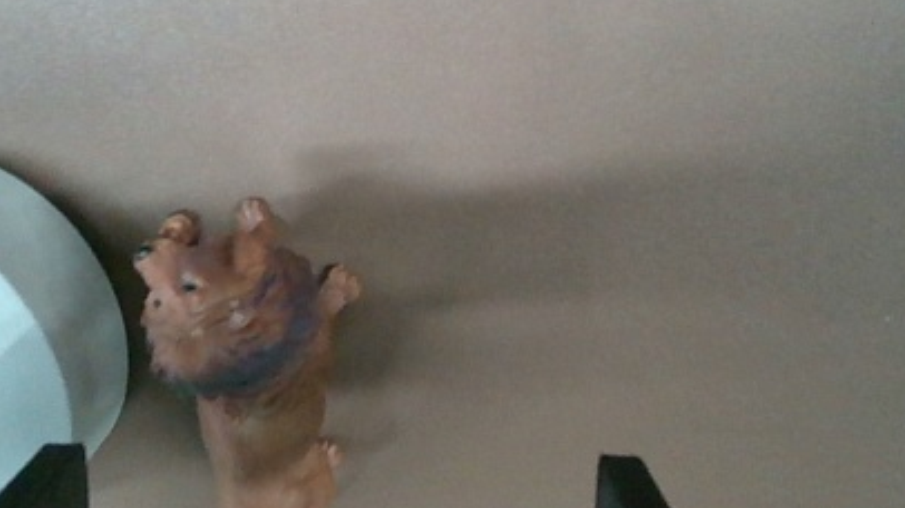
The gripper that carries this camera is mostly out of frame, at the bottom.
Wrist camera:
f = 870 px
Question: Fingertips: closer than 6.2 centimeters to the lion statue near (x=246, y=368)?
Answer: yes

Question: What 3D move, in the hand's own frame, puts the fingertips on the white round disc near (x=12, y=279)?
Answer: left by 8.4 centimeters, up by 3.3 centimeters, forward by 5.0 centimeters

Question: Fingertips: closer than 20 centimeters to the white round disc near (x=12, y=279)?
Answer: yes

